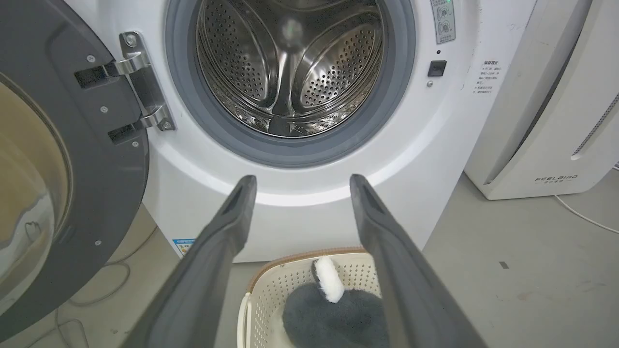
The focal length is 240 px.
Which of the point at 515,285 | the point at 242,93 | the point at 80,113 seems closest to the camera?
the point at 80,113

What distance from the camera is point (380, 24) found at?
329 mm

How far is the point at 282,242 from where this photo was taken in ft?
1.794

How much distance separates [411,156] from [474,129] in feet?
0.349

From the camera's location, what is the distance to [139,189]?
0.347 meters

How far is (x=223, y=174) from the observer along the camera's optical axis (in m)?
0.441

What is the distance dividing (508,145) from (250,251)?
0.763m

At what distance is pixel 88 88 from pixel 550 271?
3.257 ft

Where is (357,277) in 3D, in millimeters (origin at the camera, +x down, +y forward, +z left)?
(234, 506, -109)

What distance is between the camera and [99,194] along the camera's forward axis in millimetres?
307

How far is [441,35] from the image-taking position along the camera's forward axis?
307 millimetres

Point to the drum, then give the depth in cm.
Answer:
[290, 67], 43.3 cm

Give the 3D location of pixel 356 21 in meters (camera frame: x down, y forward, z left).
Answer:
(-0.227, 0.358, -0.076)

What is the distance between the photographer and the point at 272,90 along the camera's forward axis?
1.501 ft

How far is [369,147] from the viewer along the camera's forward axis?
0.416 meters

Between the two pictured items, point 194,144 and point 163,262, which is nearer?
point 194,144

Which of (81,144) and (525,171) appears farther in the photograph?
(525,171)

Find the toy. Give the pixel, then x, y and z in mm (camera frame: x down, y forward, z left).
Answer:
(334,314), at (263, 421, -50)

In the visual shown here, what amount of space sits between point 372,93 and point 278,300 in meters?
0.462
